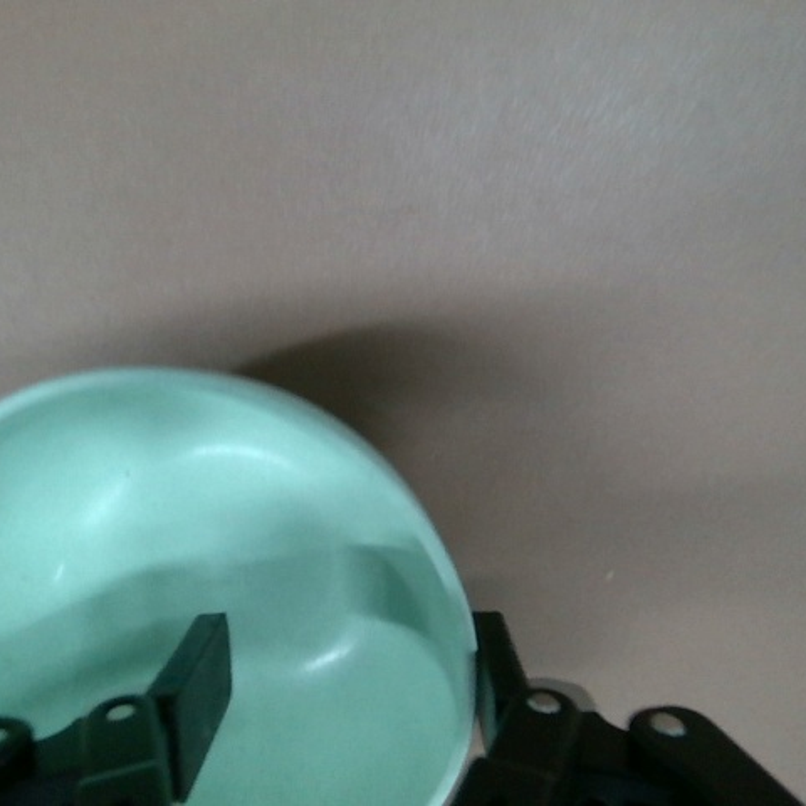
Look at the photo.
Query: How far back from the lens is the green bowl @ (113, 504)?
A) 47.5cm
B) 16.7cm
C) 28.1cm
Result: B
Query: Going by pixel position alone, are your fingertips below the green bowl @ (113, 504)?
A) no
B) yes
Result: B
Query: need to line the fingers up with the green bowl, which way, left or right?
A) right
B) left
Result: B
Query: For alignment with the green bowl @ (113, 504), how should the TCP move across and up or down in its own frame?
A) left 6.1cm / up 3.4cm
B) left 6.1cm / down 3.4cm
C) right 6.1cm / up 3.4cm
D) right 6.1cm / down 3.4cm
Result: A
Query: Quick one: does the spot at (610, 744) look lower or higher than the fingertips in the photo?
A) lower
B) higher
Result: A
